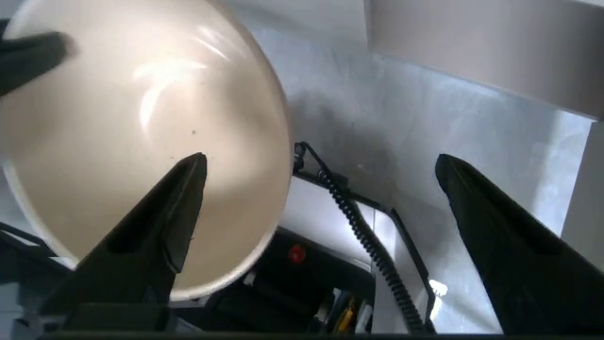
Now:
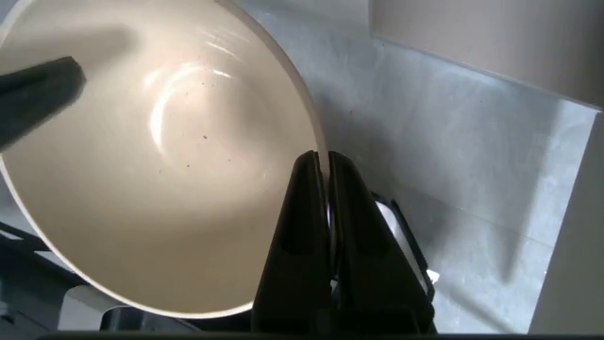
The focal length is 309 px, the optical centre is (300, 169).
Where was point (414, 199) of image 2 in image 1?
[416, 209]
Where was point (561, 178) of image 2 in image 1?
[561, 186]
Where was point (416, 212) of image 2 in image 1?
[418, 222]
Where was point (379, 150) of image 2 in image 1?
[381, 160]
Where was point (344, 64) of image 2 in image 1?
[346, 78]
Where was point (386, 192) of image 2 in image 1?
[388, 200]
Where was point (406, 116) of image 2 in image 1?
[406, 127]
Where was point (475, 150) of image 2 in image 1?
[475, 160]
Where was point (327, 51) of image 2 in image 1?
[329, 65]
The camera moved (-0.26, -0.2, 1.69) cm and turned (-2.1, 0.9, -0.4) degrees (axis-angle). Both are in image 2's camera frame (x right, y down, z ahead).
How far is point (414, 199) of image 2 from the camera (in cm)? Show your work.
In image 1: (416, 209)
Lens distortion: small
Corrected for the turn = (416, 209) rotated by (2.1, -0.9, 0.4) degrees = (410, 198)
Parallax in x = 410 − 414 = -4 px, too small to triangulate
Depth ≈ 69.5 cm
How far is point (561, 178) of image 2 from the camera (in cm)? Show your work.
In image 1: (561, 186)
Lens distortion: small
Corrected for the turn = (561, 186) rotated by (2.1, -0.9, 0.4) degrees = (552, 176)
Parallax in x = 552 − 561 = -9 px, too small to triangulate
Depth ≈ 62.6 cm
